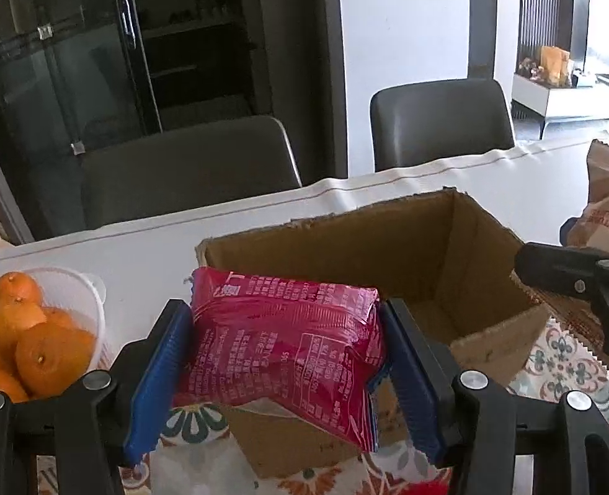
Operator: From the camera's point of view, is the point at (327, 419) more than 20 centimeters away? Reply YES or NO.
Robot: NO
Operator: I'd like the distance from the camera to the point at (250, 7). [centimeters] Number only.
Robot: 129
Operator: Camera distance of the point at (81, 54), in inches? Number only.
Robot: 44
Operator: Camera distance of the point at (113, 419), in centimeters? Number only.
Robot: 6
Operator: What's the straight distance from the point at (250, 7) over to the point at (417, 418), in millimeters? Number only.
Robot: 1586
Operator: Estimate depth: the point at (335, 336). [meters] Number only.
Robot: 0.10
